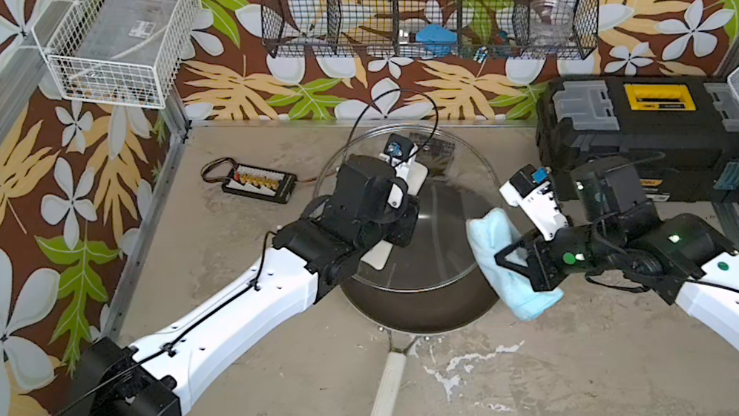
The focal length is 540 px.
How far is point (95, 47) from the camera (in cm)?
84.3
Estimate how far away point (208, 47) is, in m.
1.109
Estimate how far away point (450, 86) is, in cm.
119.8
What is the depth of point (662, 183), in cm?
103.8
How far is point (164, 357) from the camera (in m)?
0.448
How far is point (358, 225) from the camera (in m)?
0.620
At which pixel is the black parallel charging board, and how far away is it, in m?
(246, 180), 1.108 m
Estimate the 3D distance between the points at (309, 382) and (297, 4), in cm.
65.9
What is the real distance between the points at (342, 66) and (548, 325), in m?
0.666
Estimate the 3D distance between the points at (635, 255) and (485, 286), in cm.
26.9
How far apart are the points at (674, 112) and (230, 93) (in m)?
0.920
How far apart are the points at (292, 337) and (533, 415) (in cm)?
41.0
